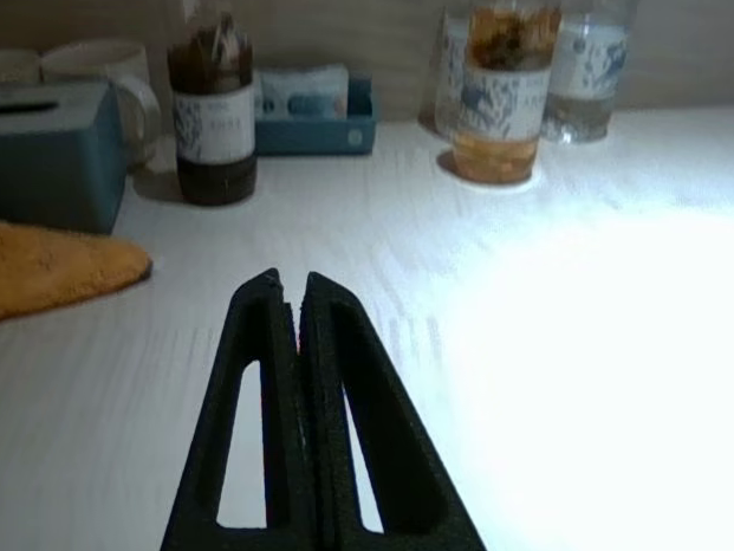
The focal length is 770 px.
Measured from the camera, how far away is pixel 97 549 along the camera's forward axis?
12.59 inches

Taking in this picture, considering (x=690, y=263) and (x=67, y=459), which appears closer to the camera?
(x=67, y=459)

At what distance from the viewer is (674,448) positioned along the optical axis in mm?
397

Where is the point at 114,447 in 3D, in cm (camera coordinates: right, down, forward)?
(-12.9, 8.8, 37.3)

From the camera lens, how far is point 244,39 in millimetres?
559

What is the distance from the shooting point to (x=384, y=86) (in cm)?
74.2

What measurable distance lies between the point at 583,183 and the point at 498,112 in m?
0.095

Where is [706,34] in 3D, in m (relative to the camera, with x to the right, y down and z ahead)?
(0.295, -0.213, 0.767)

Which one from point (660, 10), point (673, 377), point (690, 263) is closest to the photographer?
point (673, 377)

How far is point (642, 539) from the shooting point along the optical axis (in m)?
0.347

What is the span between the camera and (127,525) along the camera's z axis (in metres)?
0.333

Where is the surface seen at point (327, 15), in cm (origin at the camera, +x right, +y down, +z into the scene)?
(-3.8, -22.8, 70.0)

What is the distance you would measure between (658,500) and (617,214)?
0.946ft

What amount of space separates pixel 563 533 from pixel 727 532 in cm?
6.9

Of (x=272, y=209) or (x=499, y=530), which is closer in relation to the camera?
(x=499, y=530)

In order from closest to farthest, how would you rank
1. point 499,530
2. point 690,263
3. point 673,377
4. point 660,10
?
point 499,530, point 673,377, point 690,263, point 660,10

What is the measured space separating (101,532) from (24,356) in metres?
0.153

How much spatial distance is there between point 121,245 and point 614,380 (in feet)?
1.035

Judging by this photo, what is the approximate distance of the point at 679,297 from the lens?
0.515 m

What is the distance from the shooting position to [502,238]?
0.574m

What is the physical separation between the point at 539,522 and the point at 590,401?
0.093m

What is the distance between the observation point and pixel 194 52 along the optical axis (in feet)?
1.775

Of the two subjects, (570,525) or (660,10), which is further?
(660,10)
